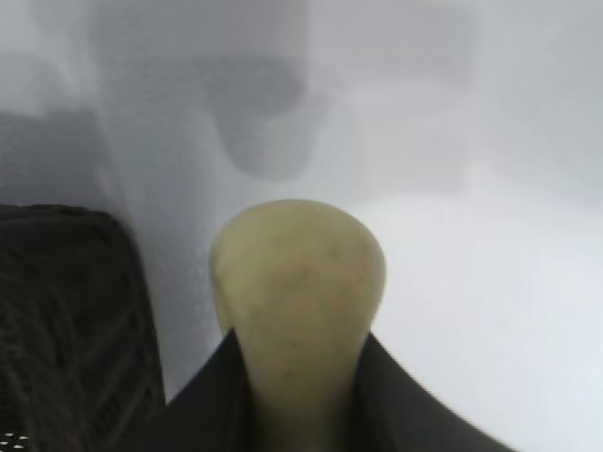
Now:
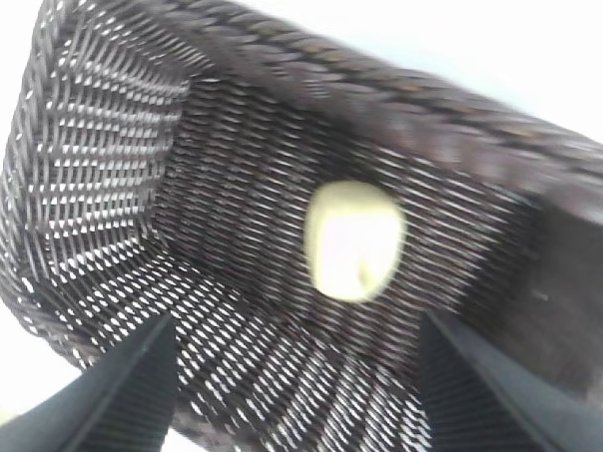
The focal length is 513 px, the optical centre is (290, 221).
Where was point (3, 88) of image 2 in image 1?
out of view
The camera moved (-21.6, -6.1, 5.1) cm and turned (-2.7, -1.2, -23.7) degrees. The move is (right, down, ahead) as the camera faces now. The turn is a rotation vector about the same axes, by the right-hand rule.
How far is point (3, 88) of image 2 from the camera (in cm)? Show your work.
Match in image 1: out of view, so can't triangulate
Depth by eye ~ 33.0 cm
